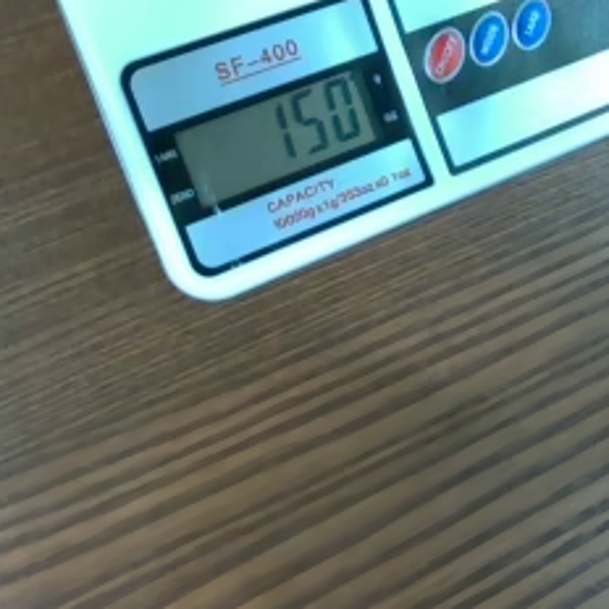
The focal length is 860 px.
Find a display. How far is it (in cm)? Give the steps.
Position in the image: (311, 124)
Endpoints: (190, 172), (368, 102)
Span in pixels = √((368 − 190)² + (172 − 102)²) = 191 px
Physical span ≈ 5.0 cm
Distance from the camera = focal length × physical span ÷ span in pixels = 860 × 5.0 ÷ 191 = 22.5 cm
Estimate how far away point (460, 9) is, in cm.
23.4
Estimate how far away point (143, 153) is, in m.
0.21
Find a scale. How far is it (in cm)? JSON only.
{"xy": [358, 45], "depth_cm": 22.4}
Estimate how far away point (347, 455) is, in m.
0.23
